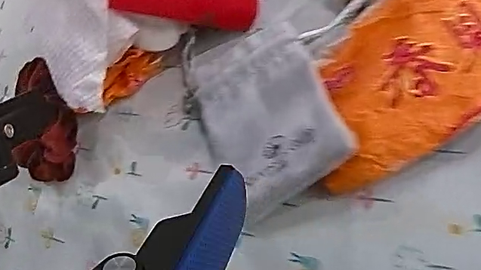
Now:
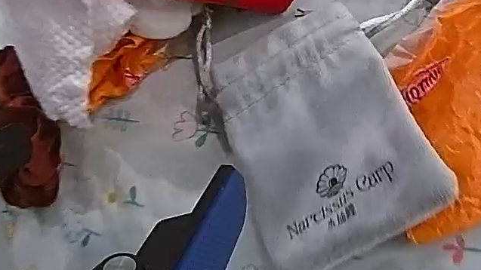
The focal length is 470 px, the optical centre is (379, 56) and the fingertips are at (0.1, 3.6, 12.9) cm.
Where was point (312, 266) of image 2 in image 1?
[258, 209]
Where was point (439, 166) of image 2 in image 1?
[344, 130]
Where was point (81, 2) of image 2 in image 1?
[99, 21]
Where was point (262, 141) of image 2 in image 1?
[227, 121]
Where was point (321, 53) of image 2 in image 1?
[270, 57]
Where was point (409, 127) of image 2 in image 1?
[325, 104]
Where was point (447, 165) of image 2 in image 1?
[351, 130]
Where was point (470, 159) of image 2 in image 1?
[368, 126]
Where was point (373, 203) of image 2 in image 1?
[299, 158]
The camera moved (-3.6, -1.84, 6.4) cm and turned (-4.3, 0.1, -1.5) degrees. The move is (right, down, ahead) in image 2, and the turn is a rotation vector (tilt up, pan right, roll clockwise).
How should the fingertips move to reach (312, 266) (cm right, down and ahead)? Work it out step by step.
Match in image 1: (258, 209)
Lens distortion: significant, but it mostly cancels in the depth
Without the rotation = (258, 209) rotated by (4.3, -0.1, 1.5) degrees = (256, 168)
Parallax in y = 168 - 266 = -98 px
Pixels from centre = 168 - 56 = 112 px
Depth = (focal length · move down - pixels from centre · move ahead) / parallax = (470 · (-1.84) - 112 · 6.4) / (-98) = (-864.8 - 716.8) / (-98) = -1581.6 / (-98) = 16.1 cm
Right of the camera ≈ -2.5 cm
Down from the camera ≈ 7.8 cm
From the fingertips = (right, down, depth) - fingertips = (-2.5, 7.8, 16.1) - (0.1, 3.6, 12.9) = (-2.6, 4.2, 3.2) cm
Is that point where the fingertips would close? no
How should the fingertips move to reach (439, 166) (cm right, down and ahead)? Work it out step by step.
Match in image 1: (344, 130)
Lens distortion: small
Without the rotation = (344, 130) rotated by (4.3, -0.1, 1.5) degrees = (342, 93)
Parallax in x = 342 - 439 = -97 px
Pixels from centre = 342 - 379 = -37 px
Depth = (focal length · move right - pixels from centre · move ahead) / parallax = (470 · (-3.6) - (-37) · 6.4) / (-97) = (-1692 - (-236.8)) / (-97) = -1455.2 / (-97) = 15.0 cm
Right of the camera ≈ 2.0 cm
Down from the camera ≈ 3.6 cm
From the fingertips = (right, down, depth) - fingertips = (2.0, 3.6, 15.0) - (0.1, 3.6, 12.9) = (1.9, 0.0, 2.1) cm
Is that point where the fingertips would close? no
